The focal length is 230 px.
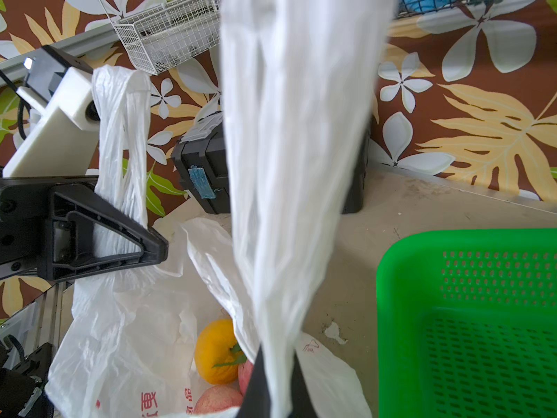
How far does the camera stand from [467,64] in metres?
0.35

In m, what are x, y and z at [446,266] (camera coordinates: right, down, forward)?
(0.187, 0.060, 0.265)

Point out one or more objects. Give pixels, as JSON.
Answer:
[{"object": "peach", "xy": [218, 398]}]

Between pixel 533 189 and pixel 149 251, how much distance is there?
54.5 cm

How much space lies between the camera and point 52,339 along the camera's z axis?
474 millimetres

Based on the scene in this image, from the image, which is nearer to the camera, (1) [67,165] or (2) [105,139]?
(2) [105,139]

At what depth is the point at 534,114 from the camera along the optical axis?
0.33 meters

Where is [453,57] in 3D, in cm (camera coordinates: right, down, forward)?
(26.4, -21.4, 35.9)

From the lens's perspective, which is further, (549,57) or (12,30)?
(12,30)

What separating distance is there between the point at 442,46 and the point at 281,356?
0.47 m

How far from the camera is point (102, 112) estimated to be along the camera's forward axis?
5.68 inches

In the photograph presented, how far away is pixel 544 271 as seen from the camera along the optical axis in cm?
23.5

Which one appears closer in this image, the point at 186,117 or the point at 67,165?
the point at 67,165

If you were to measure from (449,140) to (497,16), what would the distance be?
173 mm

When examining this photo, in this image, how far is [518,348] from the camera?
9.73 inches

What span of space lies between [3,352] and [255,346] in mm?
455

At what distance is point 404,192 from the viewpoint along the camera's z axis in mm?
457

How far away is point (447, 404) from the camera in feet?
0.76
